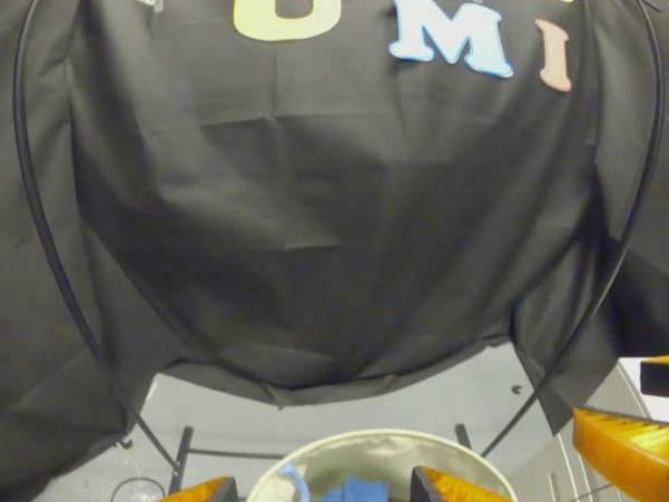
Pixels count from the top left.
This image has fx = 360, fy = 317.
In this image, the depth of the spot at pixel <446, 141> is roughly 783 millimeters.
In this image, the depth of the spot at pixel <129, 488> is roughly 696 millimeters.
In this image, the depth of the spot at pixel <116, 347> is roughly 898 millimeters.
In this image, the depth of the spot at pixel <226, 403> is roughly 1032 millimeters.
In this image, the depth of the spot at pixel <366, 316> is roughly 982 millimeters.
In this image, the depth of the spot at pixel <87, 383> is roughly 757 millimeters.
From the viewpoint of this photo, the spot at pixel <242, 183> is 793 millimeters away.
